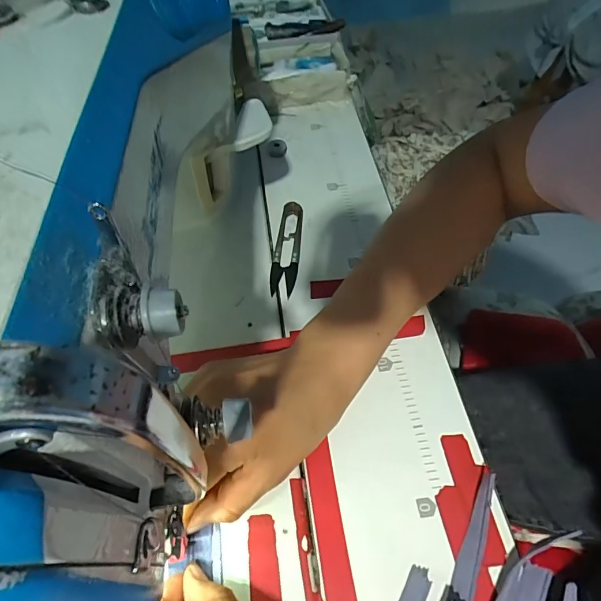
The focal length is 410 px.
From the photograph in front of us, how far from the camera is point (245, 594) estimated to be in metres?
0.235

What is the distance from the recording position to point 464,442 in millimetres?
277

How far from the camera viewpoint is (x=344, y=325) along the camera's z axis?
269mm

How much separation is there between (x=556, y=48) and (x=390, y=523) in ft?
5.516

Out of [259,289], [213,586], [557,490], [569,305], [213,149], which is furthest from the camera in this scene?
[569,305]

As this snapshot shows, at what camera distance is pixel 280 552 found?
245 mm

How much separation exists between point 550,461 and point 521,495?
0.047 metres

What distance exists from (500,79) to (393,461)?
2.229 meters

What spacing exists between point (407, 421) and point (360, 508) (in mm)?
65

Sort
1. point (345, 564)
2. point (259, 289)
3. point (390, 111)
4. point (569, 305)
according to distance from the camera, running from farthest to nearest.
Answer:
point (390, 111), point (569, 305), point (259, 289), point (345, 564)

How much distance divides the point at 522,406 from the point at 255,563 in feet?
1.093

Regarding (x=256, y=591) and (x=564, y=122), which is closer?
(x=256, y=591)

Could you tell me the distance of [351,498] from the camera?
26.2 centimetres

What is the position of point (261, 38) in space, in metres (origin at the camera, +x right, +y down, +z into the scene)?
(-0.047, -0.316, 0.494)

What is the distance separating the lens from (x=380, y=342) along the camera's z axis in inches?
10.37

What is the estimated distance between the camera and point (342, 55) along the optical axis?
1.584 feet

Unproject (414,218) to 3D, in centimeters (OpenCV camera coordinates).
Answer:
(8.6, -6.2, 30.8)

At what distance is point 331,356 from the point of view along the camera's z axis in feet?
0.837

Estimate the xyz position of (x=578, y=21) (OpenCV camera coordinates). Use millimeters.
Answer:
(835, -840, 1228)

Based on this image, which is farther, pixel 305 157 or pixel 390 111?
pixel 390 111

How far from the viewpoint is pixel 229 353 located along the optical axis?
0.317 m

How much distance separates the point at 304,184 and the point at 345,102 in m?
0.147

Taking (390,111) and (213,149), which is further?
(390,111)
